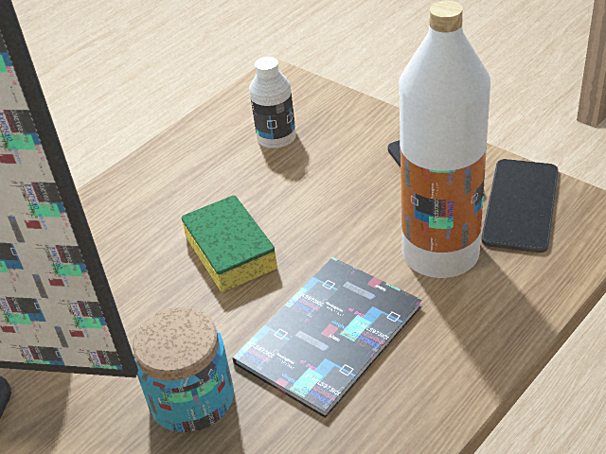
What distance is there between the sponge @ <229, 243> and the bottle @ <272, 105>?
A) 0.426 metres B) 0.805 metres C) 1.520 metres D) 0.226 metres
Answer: D)
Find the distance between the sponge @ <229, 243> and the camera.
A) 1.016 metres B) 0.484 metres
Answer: A)
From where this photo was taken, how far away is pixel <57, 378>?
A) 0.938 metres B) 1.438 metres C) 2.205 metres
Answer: A)
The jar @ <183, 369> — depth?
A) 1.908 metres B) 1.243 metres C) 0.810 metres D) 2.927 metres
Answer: C)
